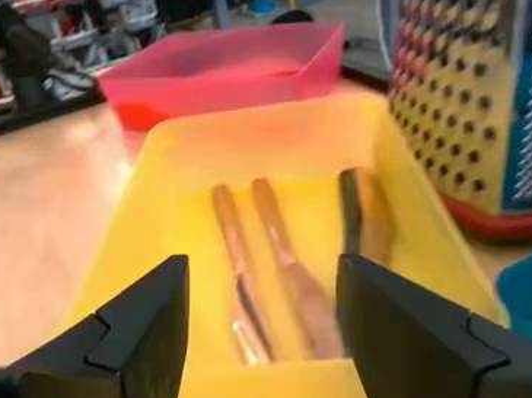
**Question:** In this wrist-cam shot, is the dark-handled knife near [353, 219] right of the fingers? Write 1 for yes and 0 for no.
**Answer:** 1

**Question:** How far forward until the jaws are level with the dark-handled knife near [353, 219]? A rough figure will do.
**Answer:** The dark-handled knife near [353, 219] is 0.22 metres ahead.

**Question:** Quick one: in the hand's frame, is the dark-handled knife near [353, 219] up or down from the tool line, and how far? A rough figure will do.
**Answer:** It's 0.09 metres down.

